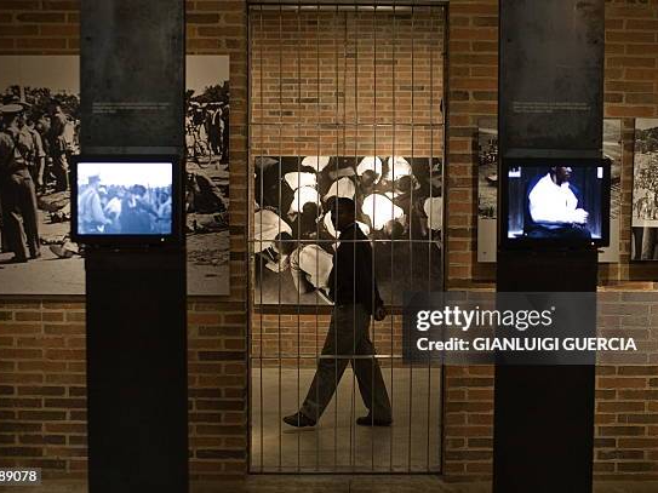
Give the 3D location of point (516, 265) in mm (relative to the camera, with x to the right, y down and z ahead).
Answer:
(869, 90, 3831)

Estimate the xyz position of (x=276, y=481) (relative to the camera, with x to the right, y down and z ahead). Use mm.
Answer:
(-354, 1597, 5636)

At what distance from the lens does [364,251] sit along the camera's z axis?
611cm

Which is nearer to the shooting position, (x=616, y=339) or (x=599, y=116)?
(x=599, y=116)

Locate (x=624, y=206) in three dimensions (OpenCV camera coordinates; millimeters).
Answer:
(1975, -267, 5523)

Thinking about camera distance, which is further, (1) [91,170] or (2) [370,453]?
(2) [370,453]

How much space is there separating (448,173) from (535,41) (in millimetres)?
1736

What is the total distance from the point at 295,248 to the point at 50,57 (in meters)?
3.56

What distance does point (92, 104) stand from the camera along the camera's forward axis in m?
3.85

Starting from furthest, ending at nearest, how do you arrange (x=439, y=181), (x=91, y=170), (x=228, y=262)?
1. (x=439, y=181)
2. (x=228, y=262)
3. (x=91, y=170)

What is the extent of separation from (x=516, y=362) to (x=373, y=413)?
2.65m

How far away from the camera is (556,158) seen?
3752mm

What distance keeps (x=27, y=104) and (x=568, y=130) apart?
11.5ft

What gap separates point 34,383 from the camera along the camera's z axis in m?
5.56

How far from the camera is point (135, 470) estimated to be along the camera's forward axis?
12.9ft

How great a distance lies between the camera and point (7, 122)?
545 centimetres

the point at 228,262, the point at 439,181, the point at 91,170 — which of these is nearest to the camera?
the point at 91,170

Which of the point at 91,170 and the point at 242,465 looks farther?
the point at 242,465

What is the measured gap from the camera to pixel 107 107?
3.85 meters

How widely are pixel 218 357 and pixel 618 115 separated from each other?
10.2ft

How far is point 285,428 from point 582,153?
3.63 meters

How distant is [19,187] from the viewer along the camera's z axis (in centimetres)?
547

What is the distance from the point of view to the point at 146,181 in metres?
3.73
